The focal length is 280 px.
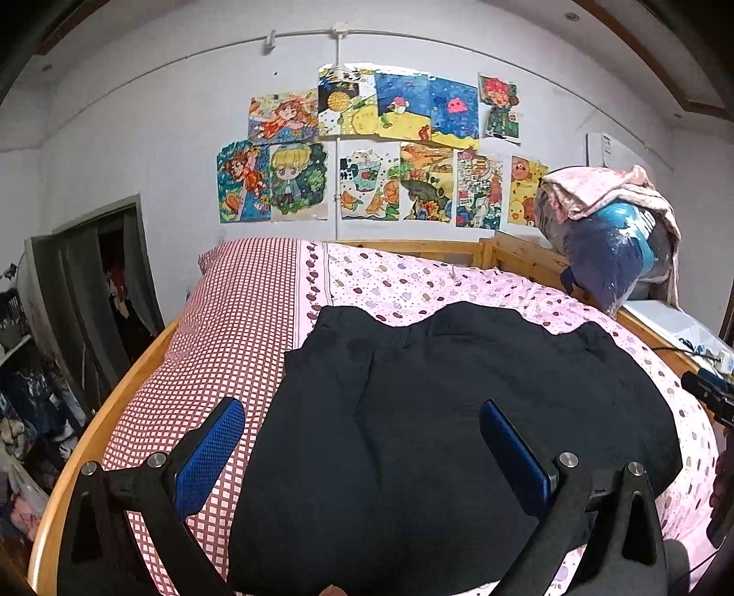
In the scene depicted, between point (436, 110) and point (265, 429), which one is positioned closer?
point (265, 429)

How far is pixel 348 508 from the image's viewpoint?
139 mm

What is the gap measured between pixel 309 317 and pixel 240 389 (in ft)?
0.632

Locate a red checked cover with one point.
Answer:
[220,330]

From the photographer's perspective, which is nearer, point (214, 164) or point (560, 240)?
point (560, 240)

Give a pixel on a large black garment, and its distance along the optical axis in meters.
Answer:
(459, 413), 0.183 meters

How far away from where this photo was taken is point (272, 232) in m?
1.127

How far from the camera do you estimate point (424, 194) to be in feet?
3.687

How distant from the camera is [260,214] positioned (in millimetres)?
1089

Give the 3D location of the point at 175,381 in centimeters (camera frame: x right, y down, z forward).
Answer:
(-23.8, 8.0, 29.8)

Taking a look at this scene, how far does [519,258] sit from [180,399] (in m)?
1.153

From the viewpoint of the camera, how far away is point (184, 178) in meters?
0.972

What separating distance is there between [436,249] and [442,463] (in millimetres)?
1131

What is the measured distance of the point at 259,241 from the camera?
0.565m

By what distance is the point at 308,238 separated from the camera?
115.7cm

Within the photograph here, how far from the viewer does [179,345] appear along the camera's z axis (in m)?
0.367

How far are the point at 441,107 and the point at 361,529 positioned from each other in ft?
4.487

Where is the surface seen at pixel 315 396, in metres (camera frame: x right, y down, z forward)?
(-0.035, 0.058, 0.205)

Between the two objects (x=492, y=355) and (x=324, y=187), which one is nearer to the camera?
(x=492, y=355)
